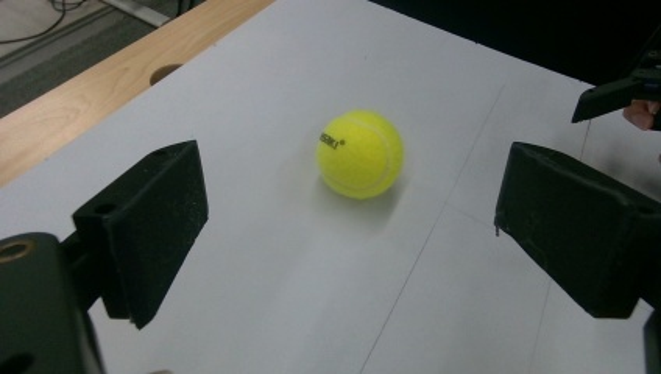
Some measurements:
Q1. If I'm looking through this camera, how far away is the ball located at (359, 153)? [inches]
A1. Its depth is about 9.1 inches.

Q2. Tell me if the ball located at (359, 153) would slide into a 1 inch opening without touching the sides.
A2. No

